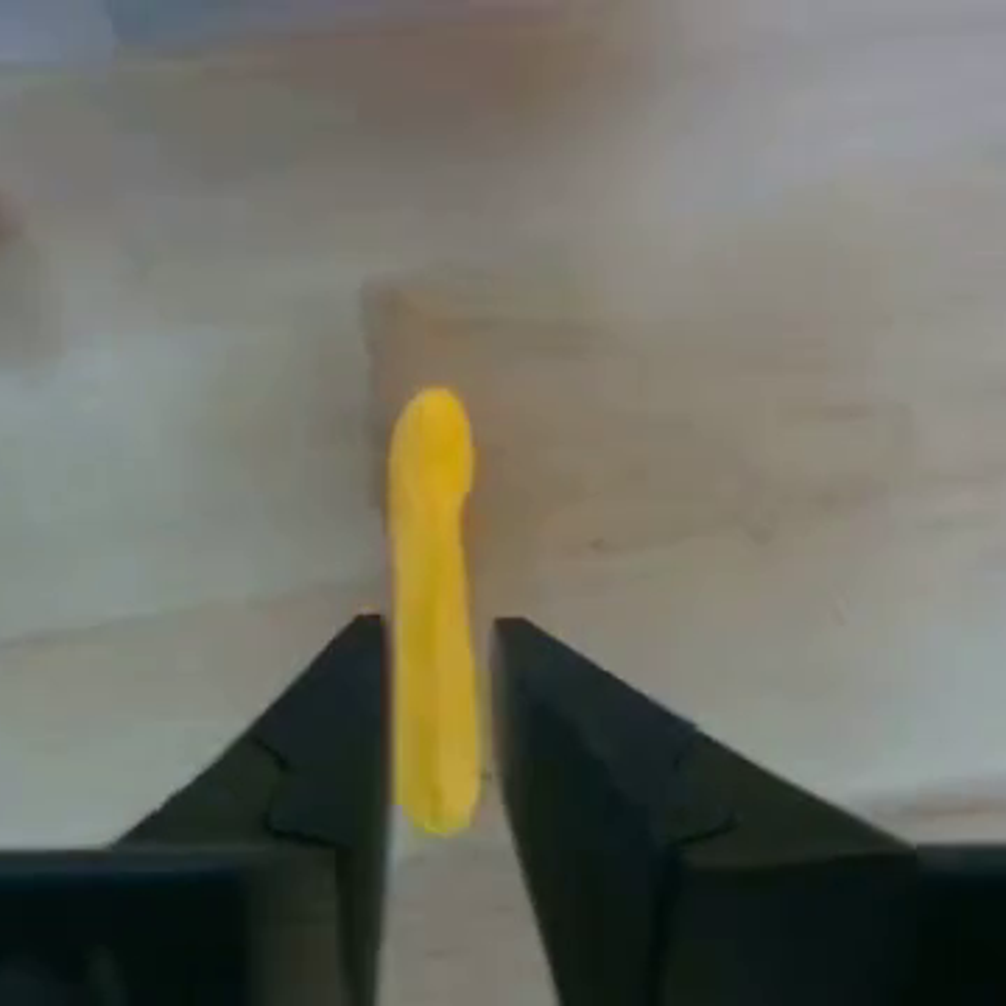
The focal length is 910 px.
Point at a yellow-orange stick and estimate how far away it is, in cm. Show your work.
Pixel: (437, 593)
Edge pixels: (429, 389), (438, 833)
Size in pixels = √((438 − 429)² + (833 − 389)²) = 444 px
Physical size ≈ 6.5 cm
Depth = focal length × physical size ÷ size in pixels = 910 × 6.5 ÷ 444 = 13.3 cm
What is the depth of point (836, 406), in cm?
12.8
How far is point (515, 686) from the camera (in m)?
0.09
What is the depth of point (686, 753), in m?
0.07
